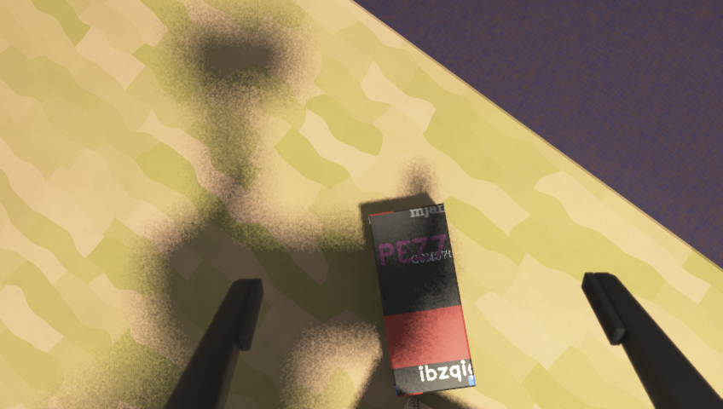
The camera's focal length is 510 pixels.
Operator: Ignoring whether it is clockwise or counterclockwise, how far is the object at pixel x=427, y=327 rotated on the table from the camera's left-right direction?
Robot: 82 degrees
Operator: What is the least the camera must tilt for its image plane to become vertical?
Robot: 80 degrees
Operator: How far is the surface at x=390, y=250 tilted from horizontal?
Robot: 0 degrees
